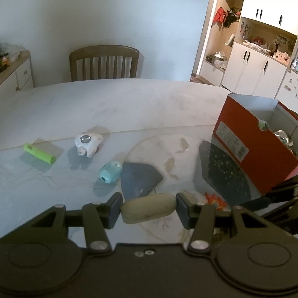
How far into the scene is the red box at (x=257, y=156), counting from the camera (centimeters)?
28.5 cm

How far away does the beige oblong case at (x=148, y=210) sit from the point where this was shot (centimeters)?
13.8 cm

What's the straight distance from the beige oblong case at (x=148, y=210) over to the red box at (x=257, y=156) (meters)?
0.260 m

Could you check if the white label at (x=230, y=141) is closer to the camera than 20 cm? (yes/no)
No

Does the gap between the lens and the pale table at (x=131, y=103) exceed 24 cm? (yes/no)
Yes

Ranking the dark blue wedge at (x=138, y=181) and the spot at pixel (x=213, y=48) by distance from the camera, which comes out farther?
The spot at pixel (x=213, y=48)

